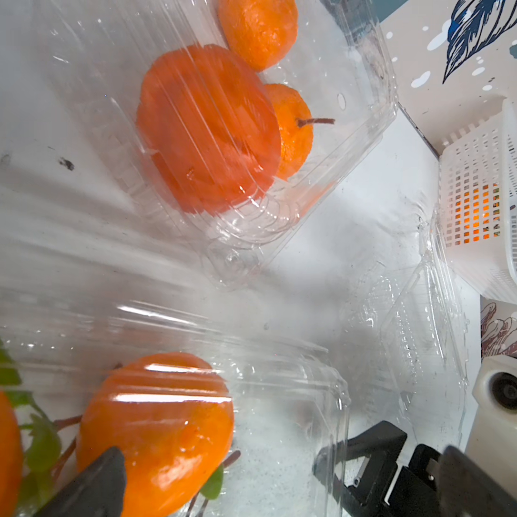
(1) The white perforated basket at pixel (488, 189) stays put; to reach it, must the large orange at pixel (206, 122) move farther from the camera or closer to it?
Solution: farther
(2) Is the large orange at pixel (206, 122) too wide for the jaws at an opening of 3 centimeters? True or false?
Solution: True
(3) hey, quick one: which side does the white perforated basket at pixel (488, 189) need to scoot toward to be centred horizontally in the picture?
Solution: left
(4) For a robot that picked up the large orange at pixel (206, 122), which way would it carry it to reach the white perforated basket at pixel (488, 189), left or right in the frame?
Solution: right
